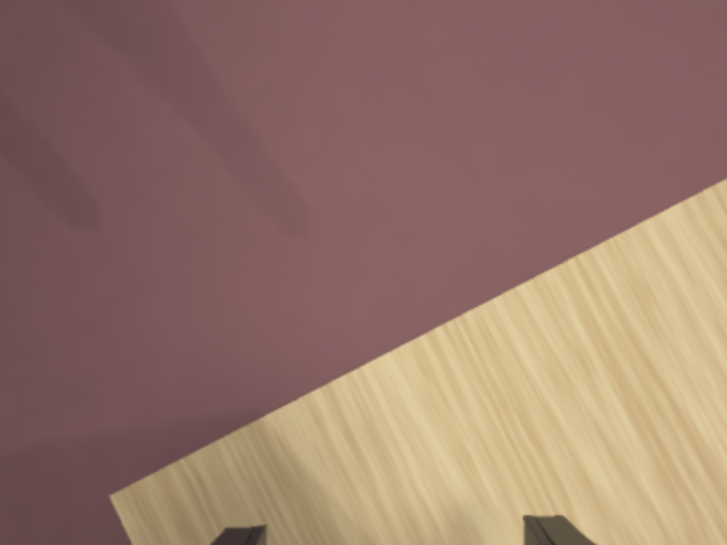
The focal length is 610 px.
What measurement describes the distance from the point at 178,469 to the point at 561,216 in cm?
14.0

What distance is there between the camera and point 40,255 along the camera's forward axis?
0.650 ft

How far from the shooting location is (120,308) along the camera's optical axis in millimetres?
195

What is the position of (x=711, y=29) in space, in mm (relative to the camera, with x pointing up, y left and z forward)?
(74, -106, 181)

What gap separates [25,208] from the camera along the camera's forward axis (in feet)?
0.655

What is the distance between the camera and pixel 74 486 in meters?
0.193

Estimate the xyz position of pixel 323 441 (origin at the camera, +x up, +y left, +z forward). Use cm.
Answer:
(-5.1, 1.2, 18.6)

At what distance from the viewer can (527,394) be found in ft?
0.591

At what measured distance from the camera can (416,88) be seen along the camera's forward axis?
189 mm

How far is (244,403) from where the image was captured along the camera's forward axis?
18.9 cm

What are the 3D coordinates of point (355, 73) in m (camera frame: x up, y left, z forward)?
(0.062, 0.002, 0.191)

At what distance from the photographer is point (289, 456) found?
18.6 centimetres

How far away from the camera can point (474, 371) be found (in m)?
0.182
